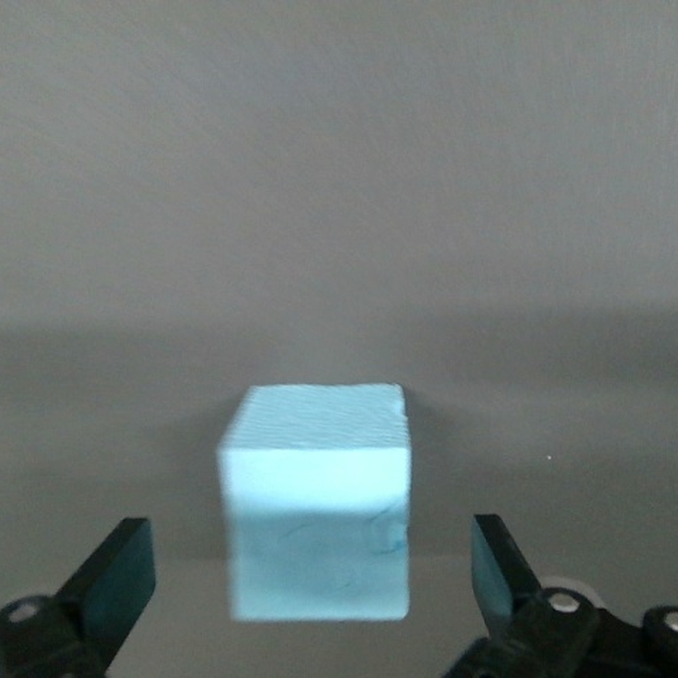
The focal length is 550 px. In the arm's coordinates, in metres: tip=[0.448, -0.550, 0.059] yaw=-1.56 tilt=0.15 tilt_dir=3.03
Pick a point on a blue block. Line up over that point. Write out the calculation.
Blue block: pixel (314, 458)
Where the gripper would land: (317, 533)
Error right in the image: about -0.001 m
Error up in the image: about 0.026 m
Image right, in the arm's axes = (cos(yaw), sin(yaw)) = (cos(-1.56), sin(-1.56)) = (0.011, -1.000)
Image up, in the arm's axes = (-sin(yaw), cos(yaw)) = (1.000, 0.011)
Move = error right * image right + error up * image up = -0.001 * (0.011, -1.000) + 0.026 * (1.000, 0.011) = (0.026, 0.001) m
Target = tip + move = (0.448, -0.550) + (0.026, 0.001) = (0.474, -0.549) m
Length of the move = sqrt(0.026^2 + 0.001^2) = 0.026 m
Already lined up (within 0.02 m)? 0.026 >= 0.02, so no
